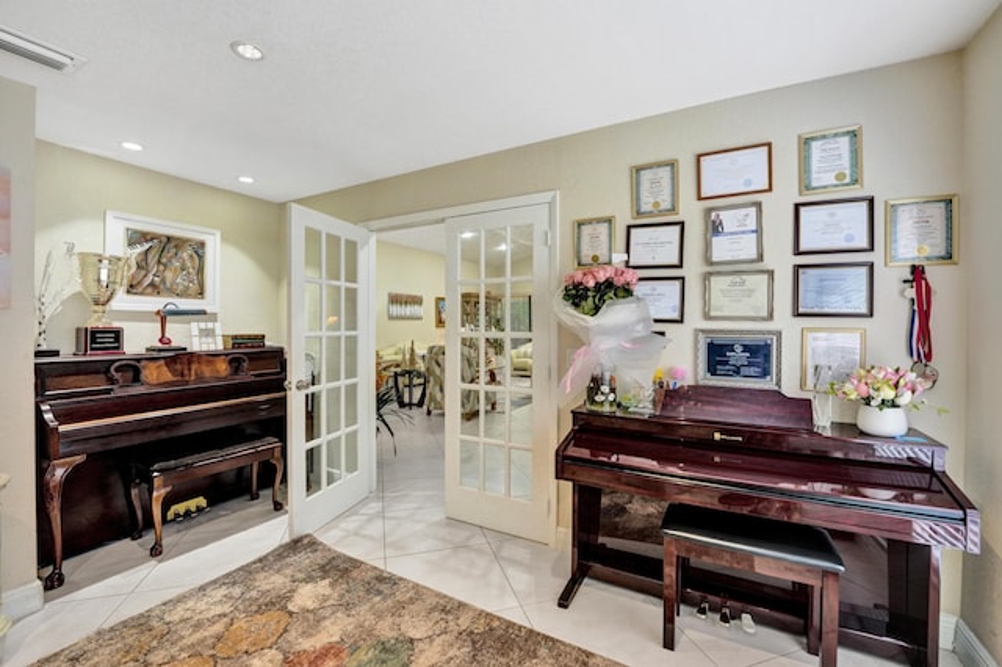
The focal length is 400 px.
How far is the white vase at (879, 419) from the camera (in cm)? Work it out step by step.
Edge pixels: (856, 419), (908, 423)
Physical size ~ 20.5 cm
Size in the image = sqrt((908 - 856)**2 + (423 - 419)**2) = 52 px
Distance = focal length * physical size / size in the image = 400 * 20.5 / 52 = 157.7 cm
